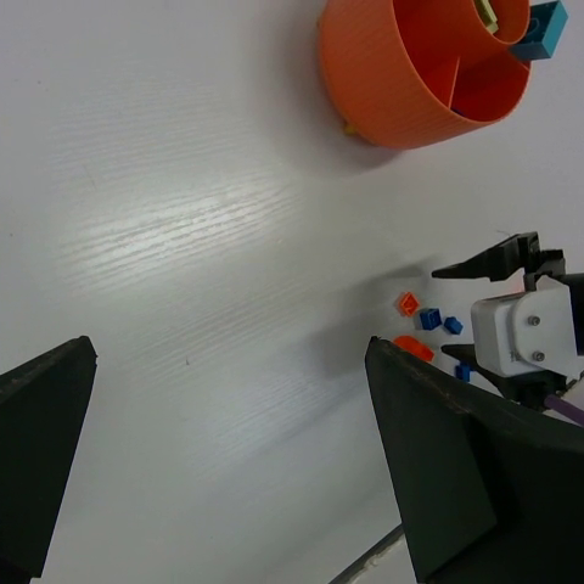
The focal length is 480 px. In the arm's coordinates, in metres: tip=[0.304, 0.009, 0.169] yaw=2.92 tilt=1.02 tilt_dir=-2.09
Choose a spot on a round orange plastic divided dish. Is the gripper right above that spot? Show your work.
Round orange plastic divided dish: pixel (441, 54)
Where the gripper would land: (121, 343)
Offset right in the image ≈ 0.194 m
Offset up in the image ≈ 0.195 m
Image right, in the arm's axes = (cos(yaw), sin(yaw)) = (cos(2.92), sin(2.92)) = (-0.976, 0.220)
Image up, in the arm's axes = (-sin(yaw), cos(yaw)) = (-0.220, -0.976)
Move = offset right × image right + offset up × image up = 0.194 × (-0.976, 0.220) + 0.195 × (-0.220, -0.976) = (-0.232, -0.148) m
New position = tip + move = (0.304, 0.009) + (-0.232, -0.148) = (0.072, -0.139) m
Length of the move = √((-0.232)² + (-0.148)²) = 0.275 m
Lined up (within 0.02 m)? 0.275 ≥ 0.02, so no
